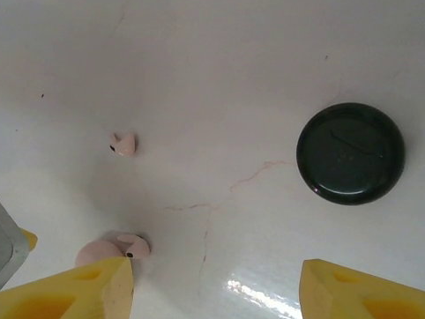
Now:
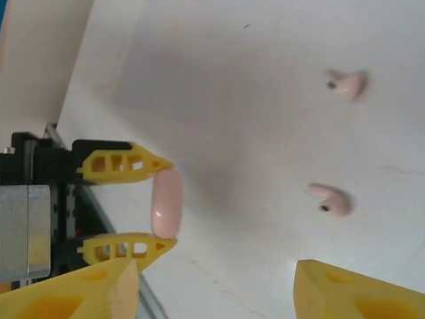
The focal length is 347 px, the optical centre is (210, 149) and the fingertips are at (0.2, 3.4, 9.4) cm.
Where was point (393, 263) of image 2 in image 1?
[190, 284]
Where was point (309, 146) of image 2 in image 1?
[112, 200]
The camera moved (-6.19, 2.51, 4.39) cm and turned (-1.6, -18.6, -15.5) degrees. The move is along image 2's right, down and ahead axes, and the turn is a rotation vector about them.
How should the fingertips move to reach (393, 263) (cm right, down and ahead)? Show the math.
Match in image 1: (190, 284)
Lens distortion: small
With the camera's turn undone = (190, 284) rotated by (1.6, 18.6, 15.5) degrees = (268, 280)
Disparity in x = 268 - 393 = -125 px
Pixels from centre = 268 - 210 = 58 px
Depth = (focal length * move right - pixels from centre * move ahead) / disparity = (347 * (-6.19) - 58 * 4.39) / (-125) = (-2147.93 - 254.62) / (-125) = -2402.55 / (-125) = 19.2 cm
Right of the camera: about 10.3 cm
Down from the camera: about 6.4 cm
Offset = (right, down, depth) - fingertips = (10.3, 6.4, 19.2) - (0.2, 3.4, 9.4) = (10.1, 3.0, 9.8) cm
Between the fingers? no
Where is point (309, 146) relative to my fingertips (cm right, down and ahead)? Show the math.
Match in image 1: (112, 200)
Lens distortion: small
With the camera's turn undone = (112, 200) rotated by (1.6, 18.6, 15.5) degrees = (218, 176)
Disparity in x = 218 - 309 = -91 px
Pixels from centre = 218 - 210 = 8 px
Depth = (focal length * move right - pixels from centre * move ahead) / disparity = (347 * (-6.19) - 8 * 4.39) / (-91) = (-2147.93 - 35.12) / (-91) = -2183.05 / (-91) = 24.0 cm
Right of the camera = (x - centre x) * depth / focal length = (309 - 210) * 24.0 / 347 = 6.8 cm
Down from the camera = (y - centre y) * depth / focal length = (146 - 149) * 24.0 / 347 = -0.2 cm
Offset = (right, down, depth) - fingertips = (6.8, -0.2, 24.0) - (0.2, 3.4, 9.4) = (6.6, -3.6, 14.6) cm
Between the fingers? no
